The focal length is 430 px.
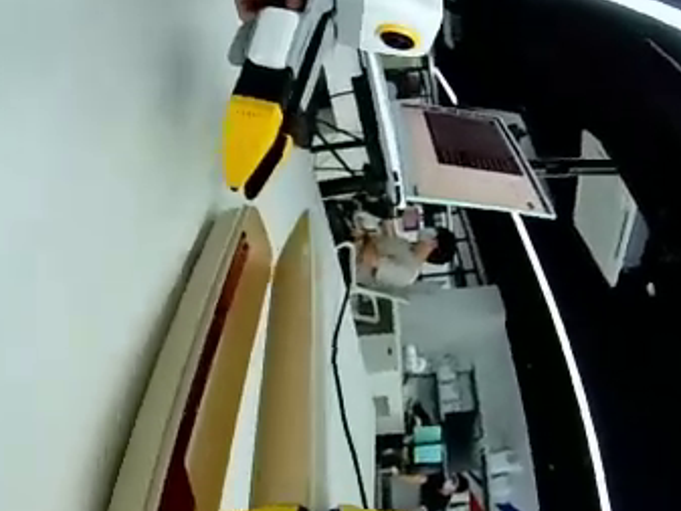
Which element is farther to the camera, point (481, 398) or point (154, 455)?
point (481, 398)

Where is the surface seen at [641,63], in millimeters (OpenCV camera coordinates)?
(2273, -1554, 2410)

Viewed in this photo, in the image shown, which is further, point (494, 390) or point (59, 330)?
point (494, 390)

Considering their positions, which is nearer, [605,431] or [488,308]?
[605,431]

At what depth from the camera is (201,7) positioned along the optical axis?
0.857ft

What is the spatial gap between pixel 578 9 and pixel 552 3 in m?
0.450

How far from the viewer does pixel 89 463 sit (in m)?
0.118

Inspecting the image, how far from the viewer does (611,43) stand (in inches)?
106.58

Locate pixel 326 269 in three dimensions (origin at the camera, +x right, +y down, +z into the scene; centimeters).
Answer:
(-2.1, 2.1, 62.6)

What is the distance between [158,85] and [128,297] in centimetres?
11.7

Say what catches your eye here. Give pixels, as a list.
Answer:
- lid (287, 336)

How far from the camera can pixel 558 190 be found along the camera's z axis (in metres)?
4.044

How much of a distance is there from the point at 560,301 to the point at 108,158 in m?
4.501

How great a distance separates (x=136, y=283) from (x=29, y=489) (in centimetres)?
10.0

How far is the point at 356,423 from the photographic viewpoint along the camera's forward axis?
76.1 cm

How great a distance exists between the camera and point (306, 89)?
0.832ft

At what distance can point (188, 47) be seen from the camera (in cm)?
24.2

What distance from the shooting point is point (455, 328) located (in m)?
5.490
